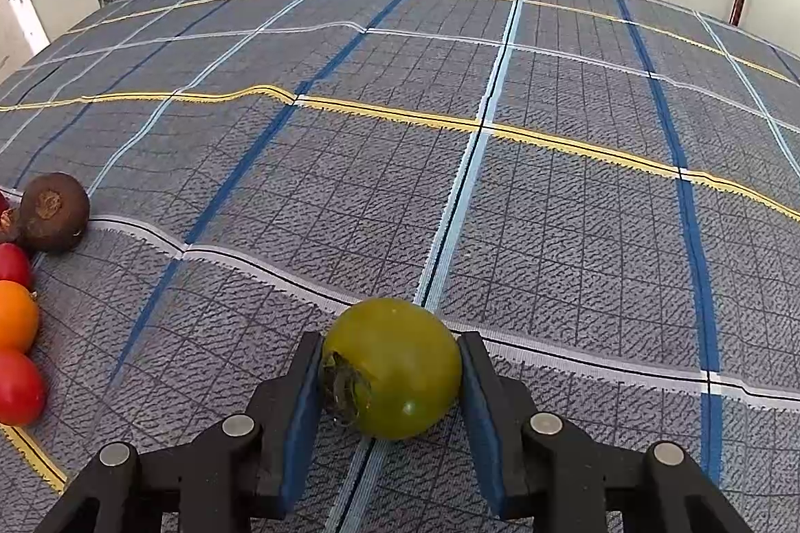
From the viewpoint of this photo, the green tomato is 94 millimeters away.
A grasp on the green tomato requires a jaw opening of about 37 millimeters.
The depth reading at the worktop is 169 millimeters.
